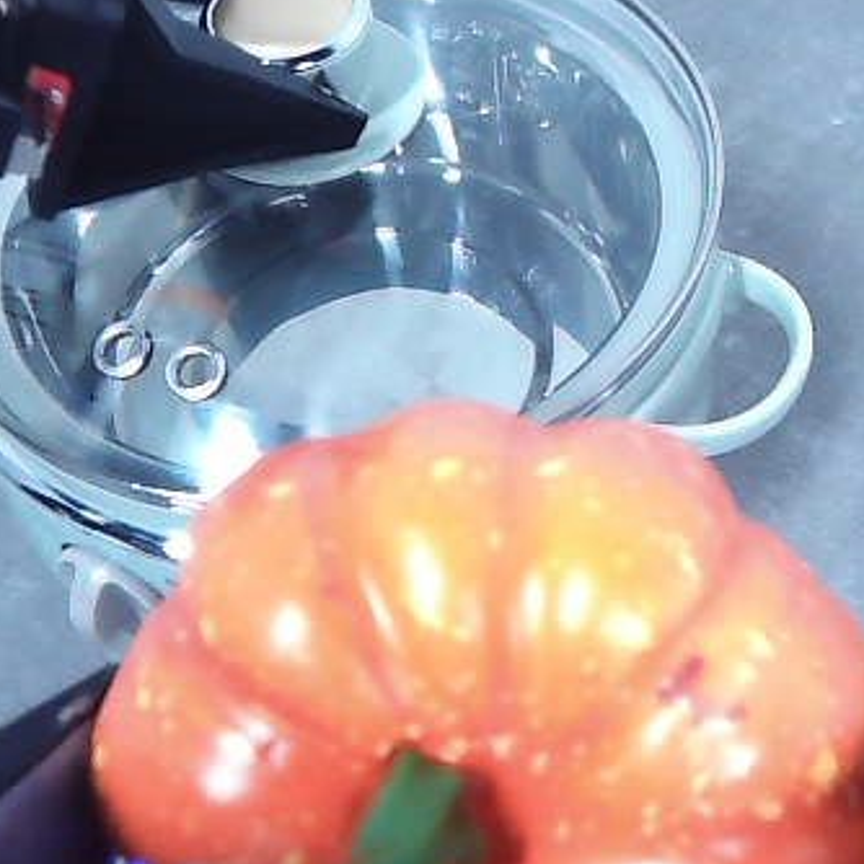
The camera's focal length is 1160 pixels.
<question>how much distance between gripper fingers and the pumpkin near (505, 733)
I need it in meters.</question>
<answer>About 0.040 m.</answer>
